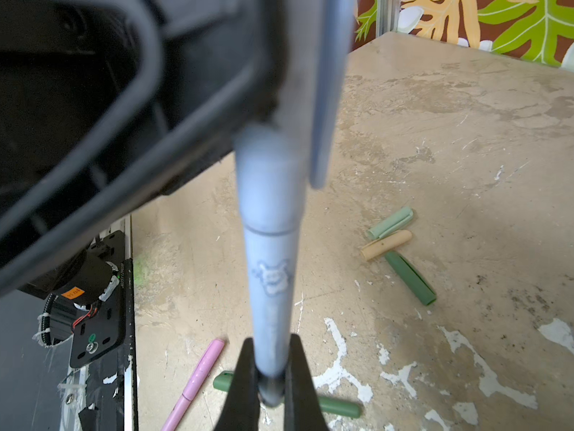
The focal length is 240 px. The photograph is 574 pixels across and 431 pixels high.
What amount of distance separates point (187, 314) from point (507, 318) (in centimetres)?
32.9

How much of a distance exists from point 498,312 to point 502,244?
2.78 inches

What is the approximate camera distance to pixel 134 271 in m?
0.362

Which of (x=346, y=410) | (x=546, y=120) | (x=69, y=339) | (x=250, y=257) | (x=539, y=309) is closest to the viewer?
(x=250, y=257)

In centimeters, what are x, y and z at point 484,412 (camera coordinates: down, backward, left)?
(14.1, -20.1, -14.9)

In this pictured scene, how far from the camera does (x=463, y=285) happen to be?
0.255 meters

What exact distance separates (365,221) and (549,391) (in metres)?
0.193

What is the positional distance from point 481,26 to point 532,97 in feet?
0.693

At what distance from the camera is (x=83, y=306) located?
31.9 cm

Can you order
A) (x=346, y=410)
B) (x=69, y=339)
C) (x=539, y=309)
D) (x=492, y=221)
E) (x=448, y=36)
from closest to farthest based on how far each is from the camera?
(x=346, y=410) → (x=539, y=309) → (x=492, y=221) → (x=69, y=339) → (x=448, y=36)

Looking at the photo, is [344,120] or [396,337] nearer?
[396,337]

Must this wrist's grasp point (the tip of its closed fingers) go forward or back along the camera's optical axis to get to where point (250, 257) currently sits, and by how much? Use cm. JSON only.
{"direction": "back", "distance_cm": 4.3}

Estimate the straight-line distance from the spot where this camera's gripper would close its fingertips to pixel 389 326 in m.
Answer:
0.194

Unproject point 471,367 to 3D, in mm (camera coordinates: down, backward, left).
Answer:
(118, -218, -152)

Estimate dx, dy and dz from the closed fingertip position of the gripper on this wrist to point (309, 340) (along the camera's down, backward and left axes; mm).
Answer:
(70, -160, -32)

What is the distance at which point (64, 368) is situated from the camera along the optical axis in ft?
0.950

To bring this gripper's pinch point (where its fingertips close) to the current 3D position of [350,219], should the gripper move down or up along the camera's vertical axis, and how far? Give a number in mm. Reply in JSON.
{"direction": "up", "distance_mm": 45}

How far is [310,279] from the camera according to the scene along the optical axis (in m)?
0.291

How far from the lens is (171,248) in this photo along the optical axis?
371mm

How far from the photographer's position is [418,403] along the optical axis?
0.691 feet

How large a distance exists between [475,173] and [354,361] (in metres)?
0.262

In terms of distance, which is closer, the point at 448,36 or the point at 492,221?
the point at 492,221

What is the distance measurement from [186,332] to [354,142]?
0.361 meters

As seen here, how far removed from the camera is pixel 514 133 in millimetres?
349

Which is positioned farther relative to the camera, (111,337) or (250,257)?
(111,337)

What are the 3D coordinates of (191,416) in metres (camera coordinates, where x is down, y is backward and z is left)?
(0.188, -0.235, 0.096)

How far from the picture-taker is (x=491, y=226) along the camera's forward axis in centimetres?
28.3
